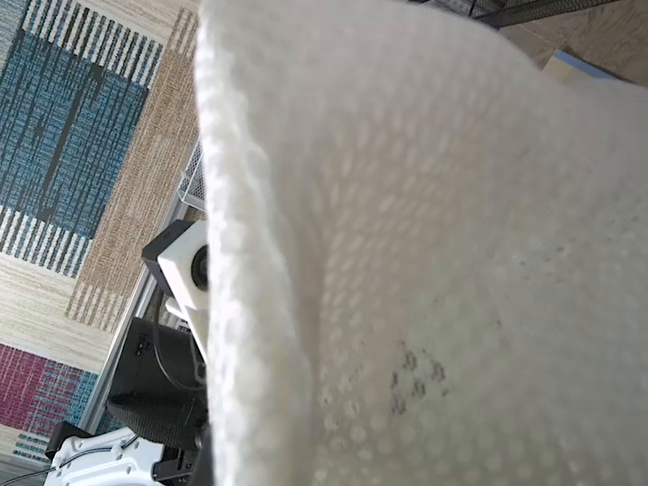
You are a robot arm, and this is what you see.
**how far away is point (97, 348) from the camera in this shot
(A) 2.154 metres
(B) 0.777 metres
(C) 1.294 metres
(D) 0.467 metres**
B

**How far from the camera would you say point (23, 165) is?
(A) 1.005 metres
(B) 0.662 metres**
B

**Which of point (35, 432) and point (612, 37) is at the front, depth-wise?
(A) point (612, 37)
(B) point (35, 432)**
A

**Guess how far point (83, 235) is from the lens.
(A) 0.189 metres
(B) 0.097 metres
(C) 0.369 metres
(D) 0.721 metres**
D

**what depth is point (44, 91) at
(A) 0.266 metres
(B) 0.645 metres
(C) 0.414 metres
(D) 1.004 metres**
B

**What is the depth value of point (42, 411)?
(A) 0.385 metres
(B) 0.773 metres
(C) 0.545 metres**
B

